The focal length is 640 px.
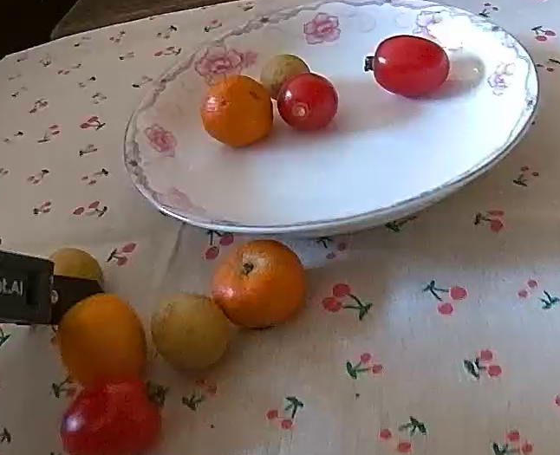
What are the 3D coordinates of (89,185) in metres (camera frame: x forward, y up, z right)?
(0.338, 0.026, -0.101)

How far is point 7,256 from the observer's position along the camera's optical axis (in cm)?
17.2

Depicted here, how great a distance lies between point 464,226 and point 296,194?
73 mm

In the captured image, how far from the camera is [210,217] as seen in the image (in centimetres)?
25.6

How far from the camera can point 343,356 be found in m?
0.226

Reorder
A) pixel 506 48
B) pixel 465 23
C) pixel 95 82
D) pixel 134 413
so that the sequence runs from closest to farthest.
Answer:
1. pixel 134 413
2. pixel 506 48
3. pixel 465 23
4. pixel 95 82

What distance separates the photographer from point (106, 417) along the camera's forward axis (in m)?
0.209

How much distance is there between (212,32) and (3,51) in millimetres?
282

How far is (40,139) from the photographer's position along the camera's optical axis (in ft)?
1.279

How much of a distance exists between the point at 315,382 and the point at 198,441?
0.046 m

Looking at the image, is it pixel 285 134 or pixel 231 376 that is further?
pixel 285 134

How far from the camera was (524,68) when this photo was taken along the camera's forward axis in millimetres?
270

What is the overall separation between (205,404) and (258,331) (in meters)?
0.035

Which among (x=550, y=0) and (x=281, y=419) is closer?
(x=281, y=419)

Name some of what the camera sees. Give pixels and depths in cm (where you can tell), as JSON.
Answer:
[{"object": "white flowered plate", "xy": [399, 179]}, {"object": "red tomato", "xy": [110, 418], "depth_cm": 20.9}]

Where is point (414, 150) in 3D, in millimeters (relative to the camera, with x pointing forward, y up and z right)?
(286, 36, 59)

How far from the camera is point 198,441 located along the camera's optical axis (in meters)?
0.215

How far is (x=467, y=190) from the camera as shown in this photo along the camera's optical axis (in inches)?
10.55
